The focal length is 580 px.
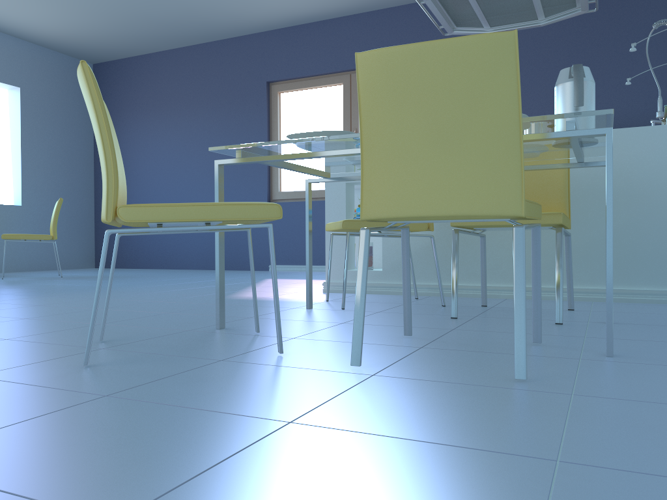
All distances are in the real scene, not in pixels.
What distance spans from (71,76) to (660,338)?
6915 mm

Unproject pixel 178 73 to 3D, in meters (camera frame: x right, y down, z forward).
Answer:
(-1.75, -1.99, 6.51)

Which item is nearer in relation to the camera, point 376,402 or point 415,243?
point 376,402

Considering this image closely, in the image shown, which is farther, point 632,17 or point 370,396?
point 632,17

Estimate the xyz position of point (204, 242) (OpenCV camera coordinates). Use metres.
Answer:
(-1.42, -0.08, 6.38)

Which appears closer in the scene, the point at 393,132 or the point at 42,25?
the point at 393,132

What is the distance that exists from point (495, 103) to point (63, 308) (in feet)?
7.00

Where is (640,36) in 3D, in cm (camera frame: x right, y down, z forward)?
(242, -169, 455)

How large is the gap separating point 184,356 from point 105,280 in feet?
11.2

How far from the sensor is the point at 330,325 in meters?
1.97

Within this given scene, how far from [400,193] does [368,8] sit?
4712mm

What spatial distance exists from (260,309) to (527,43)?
147 inches

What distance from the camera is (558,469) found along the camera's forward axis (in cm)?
71

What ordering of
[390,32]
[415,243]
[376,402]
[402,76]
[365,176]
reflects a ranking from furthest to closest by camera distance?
1. [390,32]
2. [415,243]
3. [365,176]
4. [402,76]
5. [376,402]

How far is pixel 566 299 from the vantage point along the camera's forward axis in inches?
108

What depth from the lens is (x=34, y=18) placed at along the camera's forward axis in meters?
5.64

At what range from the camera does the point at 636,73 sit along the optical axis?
4565 mm

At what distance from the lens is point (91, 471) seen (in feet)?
2.32

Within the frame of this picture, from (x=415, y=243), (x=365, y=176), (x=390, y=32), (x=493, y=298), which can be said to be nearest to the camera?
(x=365, y=176)

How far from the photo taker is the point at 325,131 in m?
1.71

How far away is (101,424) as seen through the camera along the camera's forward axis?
89cm

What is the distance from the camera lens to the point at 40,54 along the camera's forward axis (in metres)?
6.42

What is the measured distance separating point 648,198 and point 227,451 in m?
2.46
